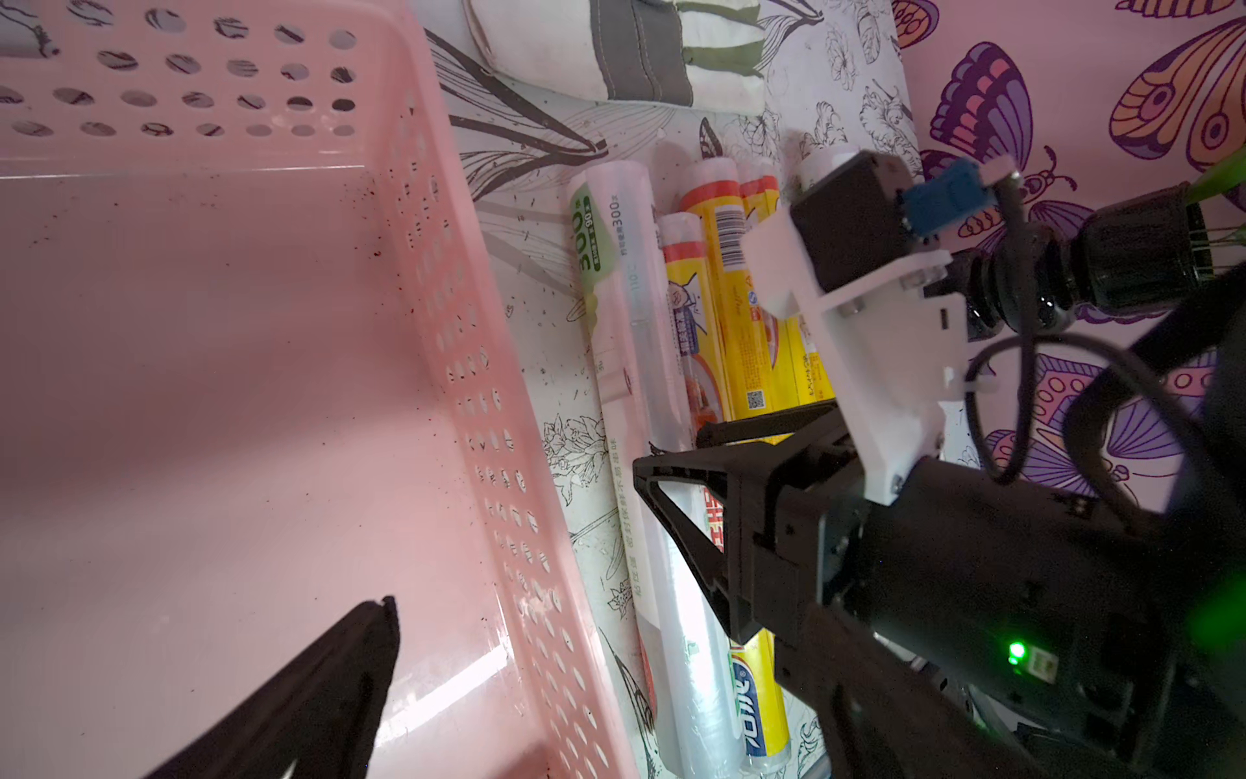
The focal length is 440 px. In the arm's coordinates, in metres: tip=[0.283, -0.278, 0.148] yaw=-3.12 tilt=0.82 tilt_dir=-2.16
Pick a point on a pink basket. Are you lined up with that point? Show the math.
Pink basket: pixel (270, 436)
Going straight down, the gripper lands at: (457, 539)
Offset right in the image ≈ -0.075 m
Offset up in the image ≈ 0.043 m
Image right, in the arm's axes = (cos(yaw), sin(yaw)) = (cos(-3.12), sin(-3.12)) = (-1.000, -0.022)
Image up, in the arm's axes = (-sin(yaw), cos(yaw)) = (0.022, -1.000)
Move = offset right · image right + offset up · image up = -0.075 · (-1.000, -0.022) + 0.043 · (0.022, -1.000) = (0.076, -0.041) m
Target = tip + move = (0.283, -0.278) + (0.076, -0.041) = (0.359, -0.319) m
Distance to move = √(0.076² + (-0.041)²) = 0.086 m
Lined up (within 0.02 m)? 0.086 ≥ 0.02, so no
